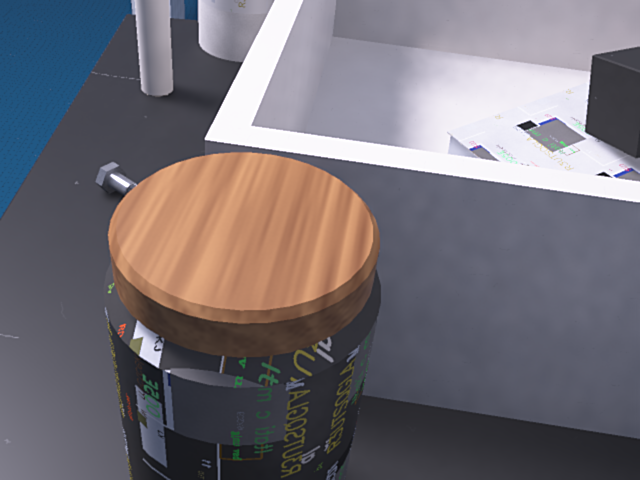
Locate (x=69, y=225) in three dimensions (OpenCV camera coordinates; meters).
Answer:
(-0.138, -0.008, 0.380)

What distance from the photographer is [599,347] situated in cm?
27.2

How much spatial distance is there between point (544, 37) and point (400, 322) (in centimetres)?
40.4

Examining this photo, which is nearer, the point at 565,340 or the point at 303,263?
the point at 303,263

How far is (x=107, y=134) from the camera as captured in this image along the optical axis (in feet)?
1.50

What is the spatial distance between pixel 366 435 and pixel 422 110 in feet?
0.96

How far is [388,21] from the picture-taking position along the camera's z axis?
23.41 inches

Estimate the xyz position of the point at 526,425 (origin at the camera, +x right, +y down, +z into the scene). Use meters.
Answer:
(0.091, 0.081, 0.303)

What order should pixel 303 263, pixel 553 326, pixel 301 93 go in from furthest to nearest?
pixel 301 93 > pixel 553 326 > pixel 303 263

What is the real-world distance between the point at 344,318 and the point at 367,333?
0.01m

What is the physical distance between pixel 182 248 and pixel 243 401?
0.04 m

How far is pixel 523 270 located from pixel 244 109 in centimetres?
11.8

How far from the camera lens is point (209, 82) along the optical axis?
0.53 meters

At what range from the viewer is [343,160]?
233 millimetres

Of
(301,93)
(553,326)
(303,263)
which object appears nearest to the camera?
(303,263)

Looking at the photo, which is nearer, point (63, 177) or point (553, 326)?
point (553, 326)

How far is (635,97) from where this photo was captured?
390 mm

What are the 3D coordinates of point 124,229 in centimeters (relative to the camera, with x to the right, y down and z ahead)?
(-4.7, -0.3, 16.7)

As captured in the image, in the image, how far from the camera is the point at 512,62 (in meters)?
0.60

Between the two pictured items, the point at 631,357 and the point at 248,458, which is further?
the point at 631,357

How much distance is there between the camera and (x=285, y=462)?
0.596 ft

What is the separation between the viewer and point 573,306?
26.1 centimetres

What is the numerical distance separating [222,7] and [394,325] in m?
0.35
